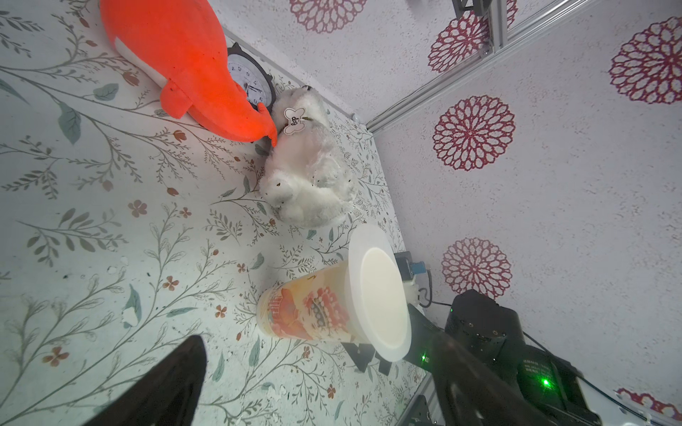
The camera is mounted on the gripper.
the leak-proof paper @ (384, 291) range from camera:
23 centimeters
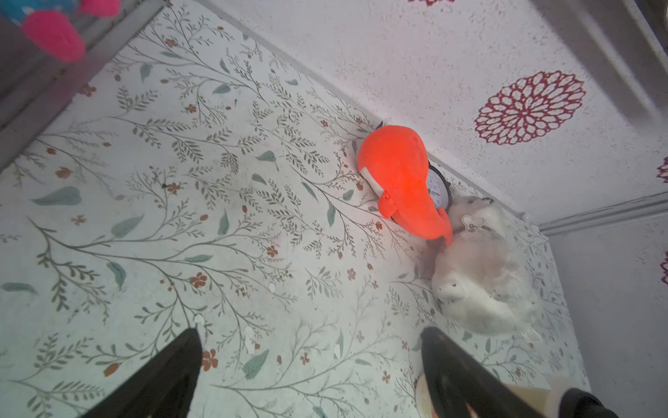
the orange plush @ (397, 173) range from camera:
36 centimeters
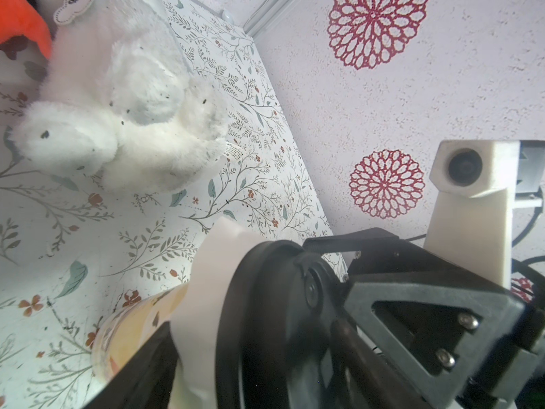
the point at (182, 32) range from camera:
38 centimeters
